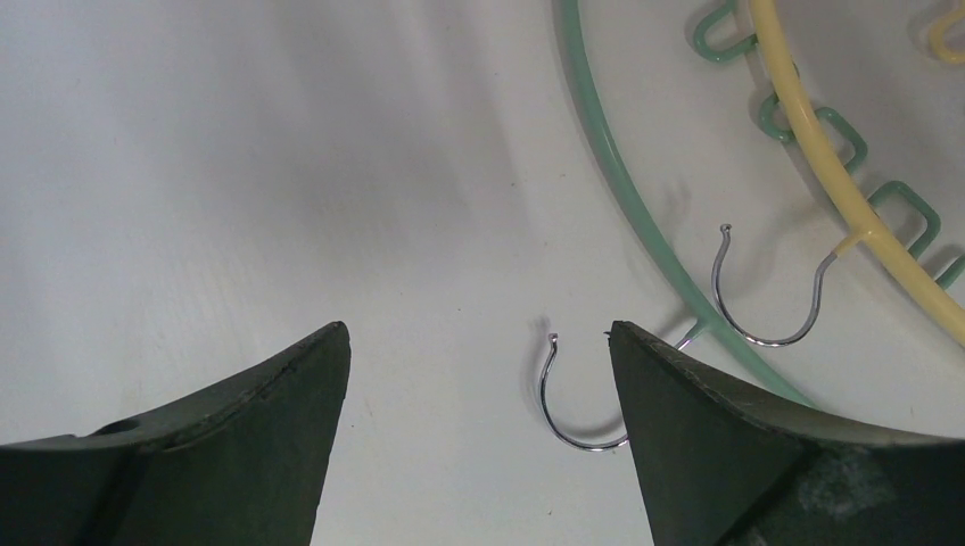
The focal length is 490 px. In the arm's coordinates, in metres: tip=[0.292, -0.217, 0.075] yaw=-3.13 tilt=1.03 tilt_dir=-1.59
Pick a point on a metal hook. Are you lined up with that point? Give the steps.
Metal hook: at (799, 334)
Where the gripper would land if lowered vertically: (473, 338)
Error right in the picture ≈ 0.147 m
Error up in the picture ≈ 0.001 m
Picture right, in the arm's axes = (cos(yaw), sin(yaw)) = (cos(-3.13), sin(-3.13)) = (-1.000, -0.012)
Picture up, in the arm's axes = (-sin(yaw), cos(yaw)) = (0.012, -1.000)
Move = error right × picture right + error up × picture up = 0.147 × (-1.000, -0.012) + 0.001 × (0.012, -1.000) = (-0.147, -0.003) m
Target = tip + move = (0.292, -0.217) + (-0.147, -0.003) = (0.145, -0.220) m
Length of the move = √((-0.147)² + (-0.003)²) = 0.147 m
Lined up (within 0.02 m)? 0.147 ≥ 0.02, so no
